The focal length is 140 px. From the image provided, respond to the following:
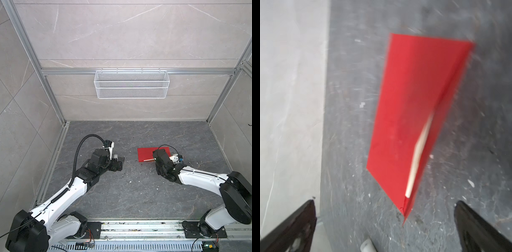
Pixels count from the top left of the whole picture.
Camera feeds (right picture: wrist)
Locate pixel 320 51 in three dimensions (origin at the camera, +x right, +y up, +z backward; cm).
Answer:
(-18.5, 19.7, -39.9)

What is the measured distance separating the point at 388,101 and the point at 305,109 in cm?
35.4

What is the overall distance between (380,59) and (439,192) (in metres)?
0.190

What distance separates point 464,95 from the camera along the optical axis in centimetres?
13.2

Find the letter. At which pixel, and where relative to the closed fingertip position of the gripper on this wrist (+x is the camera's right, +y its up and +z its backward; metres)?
(419,153), offset (0.043, 0.019, -0.082)

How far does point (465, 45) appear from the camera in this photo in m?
0.126

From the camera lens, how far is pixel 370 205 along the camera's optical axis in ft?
0.950

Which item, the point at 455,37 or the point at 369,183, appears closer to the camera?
the point at 455,37

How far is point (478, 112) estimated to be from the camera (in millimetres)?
125

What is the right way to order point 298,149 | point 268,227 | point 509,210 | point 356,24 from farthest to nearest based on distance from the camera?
point 268,227 → point 298,149 → point 356,24 → point 509,210

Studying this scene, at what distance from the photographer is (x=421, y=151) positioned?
0.174 metres

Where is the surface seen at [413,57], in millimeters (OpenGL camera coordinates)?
(33, 77, -170)

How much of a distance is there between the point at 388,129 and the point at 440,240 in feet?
0.480

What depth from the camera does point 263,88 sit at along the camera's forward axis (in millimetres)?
364

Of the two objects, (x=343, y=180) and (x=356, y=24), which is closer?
(x=356, y=24)

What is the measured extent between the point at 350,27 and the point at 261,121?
1.152 feet

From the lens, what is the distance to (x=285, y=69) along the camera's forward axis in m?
0.373

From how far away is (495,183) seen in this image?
120 mm
